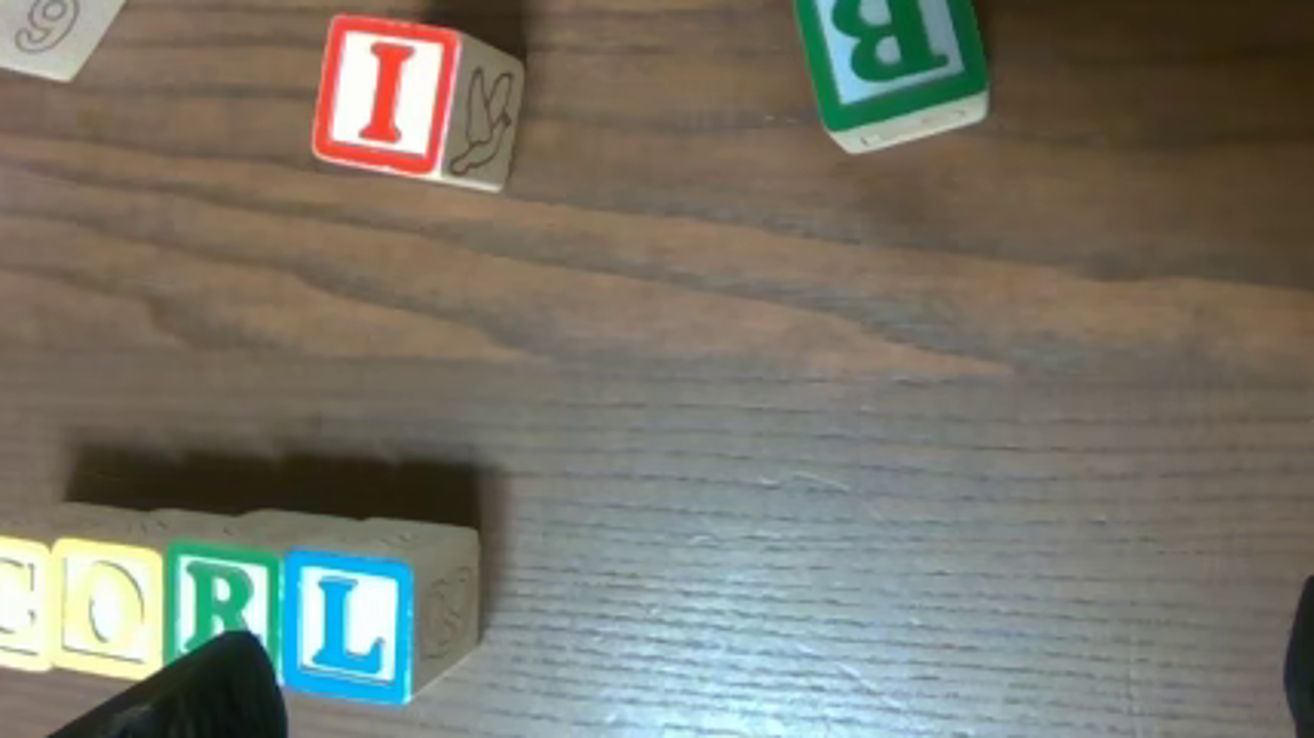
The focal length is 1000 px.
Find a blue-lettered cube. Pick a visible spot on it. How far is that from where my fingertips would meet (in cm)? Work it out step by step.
Where the fingertips would meet: pixel (750, 696), depth ≈ 9.5 cm
Blue-lettered cube: pixel (378, 629), depth ≈ 20.4 cm
Forward = object depth - fingertip depth = 20.4 - 9.5 = 10.9 cm
Right of the fingertips ≈ -7.7 cm
Down from the fingertips ≈ 2.7 cm
Straight-line distance = √(forward² + right² + down²) = √(10.9² + (-7.7)² + 2.7²) = 13.6 cm
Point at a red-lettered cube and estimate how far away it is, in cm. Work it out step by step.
Pixel: (418, 87)
Edge pixels: (323, 85), (516, 118)
Span in the image = √((516 - 323)² + (118 - 85)²) = 196 px
Actual span ≈ 4.0 cm
Distance = focal length × actual span / span in the image = 1000 × 4.0 / 196 = 20.4 cm
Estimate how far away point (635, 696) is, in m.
0.23
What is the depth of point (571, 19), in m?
0.22
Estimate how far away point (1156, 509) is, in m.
0.20
